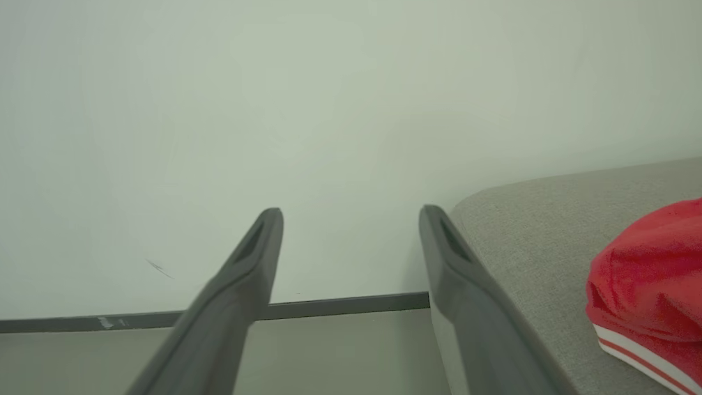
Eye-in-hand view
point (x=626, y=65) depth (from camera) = 483 millimeters.
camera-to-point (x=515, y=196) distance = 449 millimeters.
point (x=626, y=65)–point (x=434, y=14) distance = 276 millimeters.
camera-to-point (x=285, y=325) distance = 747 millimeters.
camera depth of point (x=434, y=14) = 456 millimeters.
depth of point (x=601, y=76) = 493 millimeters.
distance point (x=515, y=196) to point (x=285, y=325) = 542 millimeters.
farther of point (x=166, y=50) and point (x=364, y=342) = Point (x=364, y=342).
